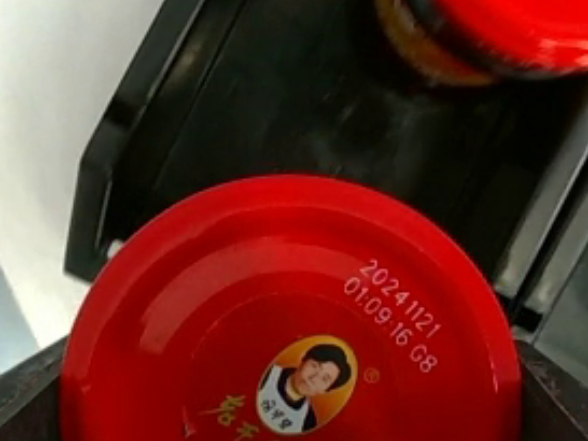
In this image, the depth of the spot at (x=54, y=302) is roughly 30 cm.
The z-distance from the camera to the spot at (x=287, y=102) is 30 cm.
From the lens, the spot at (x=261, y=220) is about 12 cm away.
